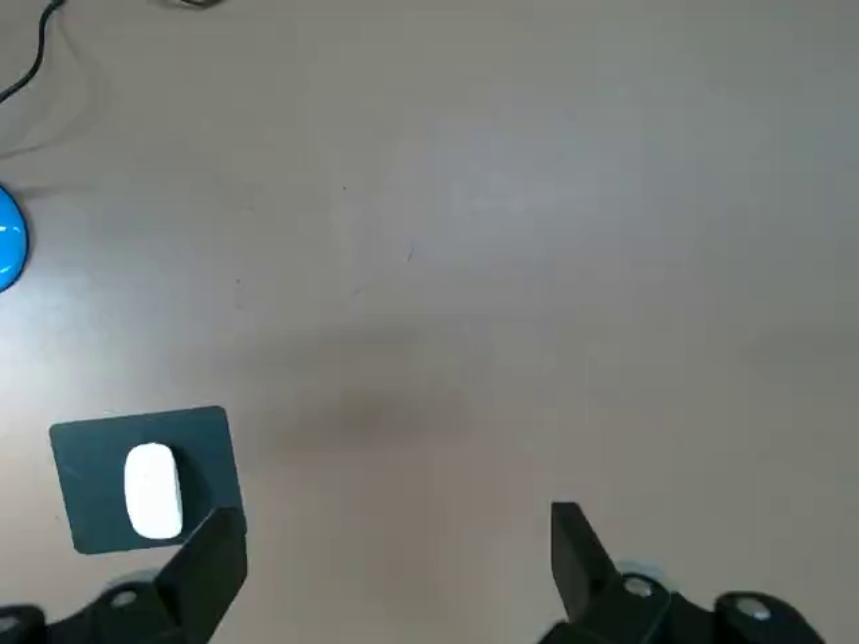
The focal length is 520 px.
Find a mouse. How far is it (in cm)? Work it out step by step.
Location: (152, 491)
Endpoints: (148, 443), (156, 538)
Apparent size = sqrt((156 - 148)^2 + (538 - 443)^2) = 95 px
True size: about 11.0 cm
Distance from the camera = focal length * true size / apparent size = 520 * 11.0 / 95 = 60.2 cm
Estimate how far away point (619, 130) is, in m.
0.548
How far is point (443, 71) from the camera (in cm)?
54.1
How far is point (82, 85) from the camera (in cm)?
54.4
